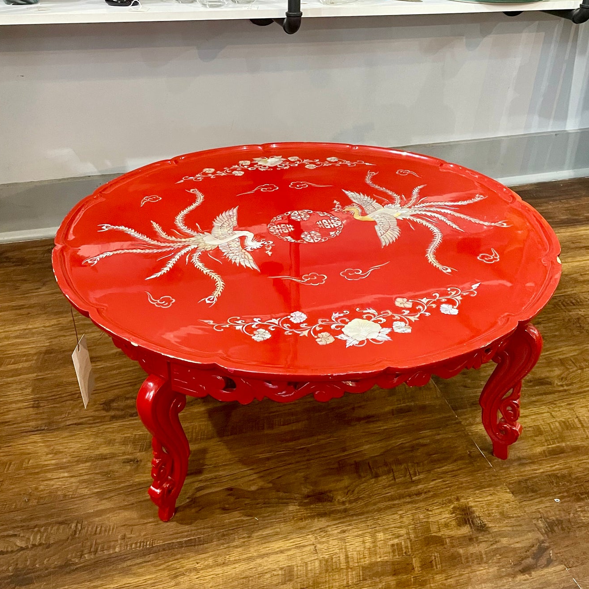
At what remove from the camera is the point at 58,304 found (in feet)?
6.05

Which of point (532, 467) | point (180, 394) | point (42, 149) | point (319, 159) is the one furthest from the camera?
point (42, 149)

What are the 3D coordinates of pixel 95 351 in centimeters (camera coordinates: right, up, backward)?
(-54, -15, -168)

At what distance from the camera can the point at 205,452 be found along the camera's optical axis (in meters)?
1.38

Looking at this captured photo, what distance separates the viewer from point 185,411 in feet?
4.93

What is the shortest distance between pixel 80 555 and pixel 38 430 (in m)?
0.37

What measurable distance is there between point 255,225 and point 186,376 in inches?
17.6

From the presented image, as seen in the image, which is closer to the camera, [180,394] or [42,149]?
[180,394]

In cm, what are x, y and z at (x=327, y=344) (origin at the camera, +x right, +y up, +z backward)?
(5, -8, -99)

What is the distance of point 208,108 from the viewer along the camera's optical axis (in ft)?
6.86

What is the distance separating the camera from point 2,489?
128cm

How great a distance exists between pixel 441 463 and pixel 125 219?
868 millimetres

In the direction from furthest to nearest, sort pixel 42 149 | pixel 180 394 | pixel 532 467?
1. pixel 42 149
2. pixel 532 467
3. pixel 180 394

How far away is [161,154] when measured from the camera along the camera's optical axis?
2141 millimetres

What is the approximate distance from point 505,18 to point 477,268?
1442mm

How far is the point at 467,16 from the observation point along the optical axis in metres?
2.15

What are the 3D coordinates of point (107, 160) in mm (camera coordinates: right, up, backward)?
(-633, 455, -2100)

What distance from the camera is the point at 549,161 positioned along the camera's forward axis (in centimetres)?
261

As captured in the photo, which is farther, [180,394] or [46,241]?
[46,241]

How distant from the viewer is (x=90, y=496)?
1.27 meters

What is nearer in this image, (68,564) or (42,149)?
(68,564)

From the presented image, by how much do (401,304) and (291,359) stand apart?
24 centimetres

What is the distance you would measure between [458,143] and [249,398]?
5.72 feet
